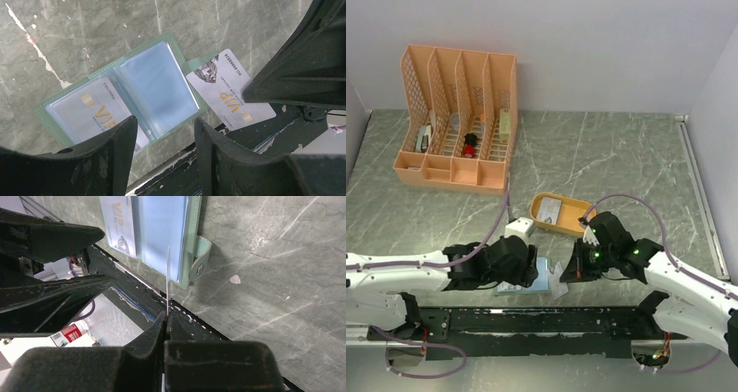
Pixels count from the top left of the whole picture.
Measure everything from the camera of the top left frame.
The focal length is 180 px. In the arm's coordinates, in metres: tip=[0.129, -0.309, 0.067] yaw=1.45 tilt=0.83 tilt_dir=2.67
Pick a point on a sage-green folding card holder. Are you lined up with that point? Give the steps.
Sage-green folding card holder: pixel (122, 98)
Going straight down, the gripper lands at: (151, 109)
Gap right in the picture ≈ -0.030 m
Gap up in the picture ≈ 0.014 m
Picture right, in the arm's axes = (cos(yaw), sin(yaw)) = (cos(1.45), sin(1.45)) = (0.121, 0.993)
Picture up, in the arm's axes = (-sin(yaw), cos(yaw)) = (-0.993, 0.121)
Move = gap right · picture right + gap up · picture up = -0.030 · (0.121, 0.993) + 0.014 · (-0.993, 0.121) = (-0.018, -0.028) m
Target = tip + move = (0.129, -0.309) + (-0.018, -0.028) = (0.111, -0.337) m
Length of the move = √((-0.018)² + (-0.028)²) = 0.033 m
Lined up (within 0.02 m)? 0.033 ≥ 0.02, so no
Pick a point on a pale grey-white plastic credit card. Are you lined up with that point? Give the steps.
Pale grey-white plastic credit card: pixel (98, 116)
Going straight down, the gripper lands at: (151, 109)
Gap right in the picture ≈ -0.055 m
Gap up in the picture ≈ -0.003 m
Picture right, in the arm's axes = (cos(yaw), sin(yaw)) = (cos(1.45), sin(1.45)) = (0.121, 0.993)
Picture up, in the arm's axes = (-sin(yaw), cos(yaw)) = (-0.993, 0.121)
Move = gap right · picture right + gap up · picture up = -0.055 · (0.121, 0.993) + (-0.003) · (-0.993, 0.121) = (-0.004, -0.055) m
Target = tip + move = (0.129, -0.309) + (-0.004, -0.055) = (0.125, -0.364) m
Length of the move = √((-0.004)² + (-0.055)²) = 0.055 m
Lined up (within 0.02 m)? 0.055 ≥ 0.02, so no
